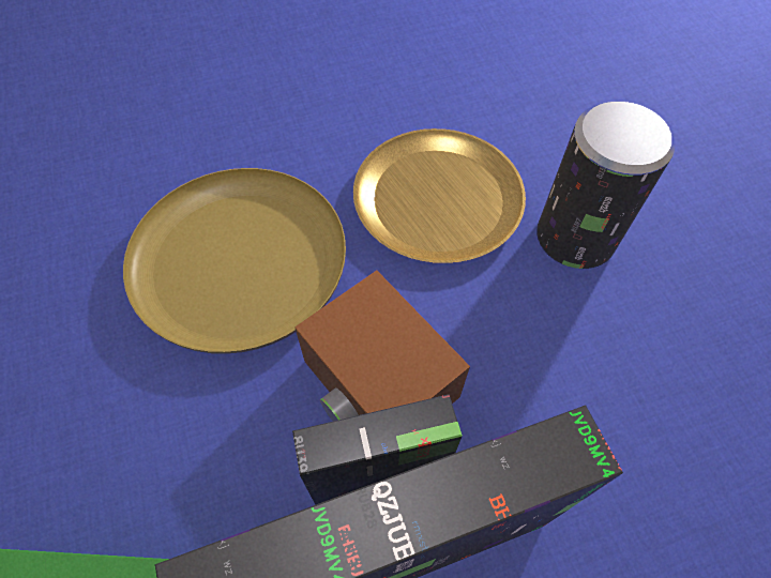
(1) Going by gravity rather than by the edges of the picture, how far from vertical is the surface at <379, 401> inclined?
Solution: 90 degrees.
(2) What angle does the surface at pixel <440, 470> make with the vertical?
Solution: 90 degrees.
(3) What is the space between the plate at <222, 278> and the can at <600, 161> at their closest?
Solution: 15.9 cm.
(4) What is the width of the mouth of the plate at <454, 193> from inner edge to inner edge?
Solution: 14.3 cm.
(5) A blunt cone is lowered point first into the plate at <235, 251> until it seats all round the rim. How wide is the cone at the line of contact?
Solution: 17.2 cm.
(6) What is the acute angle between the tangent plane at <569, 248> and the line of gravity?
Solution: 0 degrees.
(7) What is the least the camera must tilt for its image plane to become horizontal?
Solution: 30 degrees.
